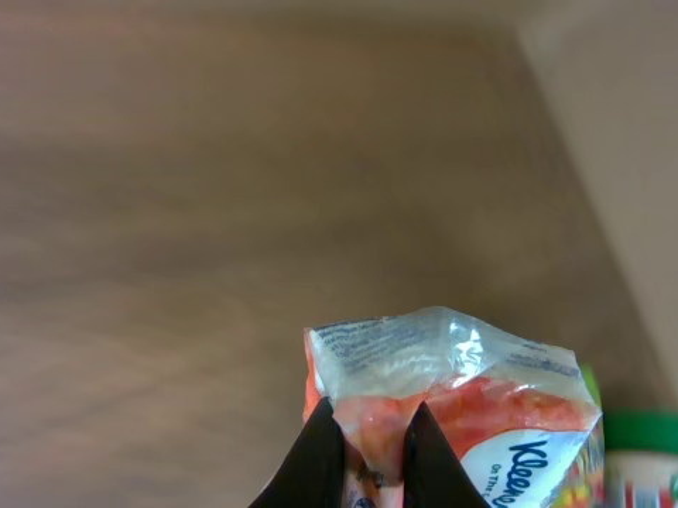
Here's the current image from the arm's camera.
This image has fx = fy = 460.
What distance is pixel (105,383) from the camera at? I need it in m. No need to be exact. Format: JSON
Answer:
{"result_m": 0.18}
I want to know how far pixel (620,256) is from the camera. I need it in m. No need to be exact. Format: JSON
Answer:
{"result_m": 0.38}
Give the depth of pixel (198,147) relative to the camera. I need it in m. No need to be exact. Format: JSON
Answer:
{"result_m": 0.22}
Camera distance of pixel (523,35)? I need it in m. No need to be exact. Format: JSON
Answer:
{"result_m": 0.39}
If you measured from the camera, would pixel (466,198) or pixel (605,158) be closer? Format: JSON
Answer:
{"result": "pixel (466,198)"}
